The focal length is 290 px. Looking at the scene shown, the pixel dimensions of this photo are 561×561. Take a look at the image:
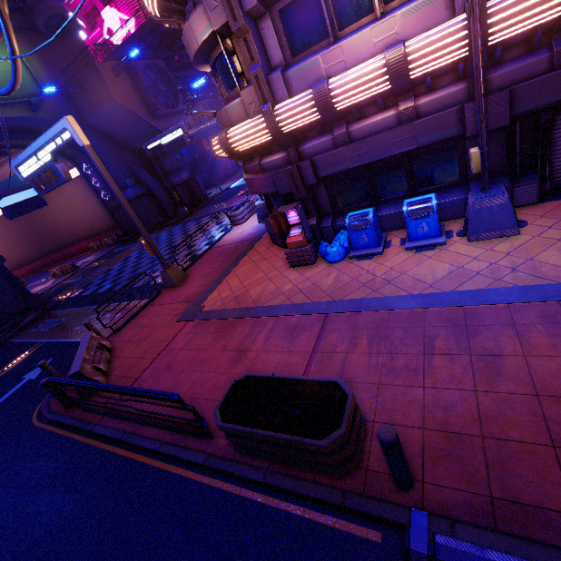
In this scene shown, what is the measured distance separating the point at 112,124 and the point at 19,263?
26109 millimetres

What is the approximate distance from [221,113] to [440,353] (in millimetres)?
9743

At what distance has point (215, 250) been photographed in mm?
15472

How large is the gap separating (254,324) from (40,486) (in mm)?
5800

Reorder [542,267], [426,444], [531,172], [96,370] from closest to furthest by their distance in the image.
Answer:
[426,444], [542,267], [531,172], [96,370]

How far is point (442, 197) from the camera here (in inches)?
335

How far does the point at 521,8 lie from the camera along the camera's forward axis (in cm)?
548

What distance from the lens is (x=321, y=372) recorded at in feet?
18.8

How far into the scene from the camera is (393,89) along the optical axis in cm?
707

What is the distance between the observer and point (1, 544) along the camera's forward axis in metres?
5.54

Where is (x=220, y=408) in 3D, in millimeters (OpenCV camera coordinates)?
(-1000, 2138, 4860)

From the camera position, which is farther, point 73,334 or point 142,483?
point 73,334

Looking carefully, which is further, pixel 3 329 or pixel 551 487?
pixel 3 329

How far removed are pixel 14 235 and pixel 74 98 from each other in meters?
22.6

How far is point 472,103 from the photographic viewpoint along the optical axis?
6845 millimetres

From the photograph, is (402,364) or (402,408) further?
(402,364)

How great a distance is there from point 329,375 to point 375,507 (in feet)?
7.31

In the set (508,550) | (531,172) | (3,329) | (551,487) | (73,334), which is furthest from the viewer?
(3,329)

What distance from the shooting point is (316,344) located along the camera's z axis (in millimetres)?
6443

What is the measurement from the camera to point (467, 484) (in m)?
3.44

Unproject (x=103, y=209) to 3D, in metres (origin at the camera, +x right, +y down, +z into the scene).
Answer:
(-19.97, -8.08, 33.06)

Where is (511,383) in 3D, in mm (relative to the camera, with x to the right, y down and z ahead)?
(3347, 1491, 4178)

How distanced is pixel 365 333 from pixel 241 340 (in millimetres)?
3256
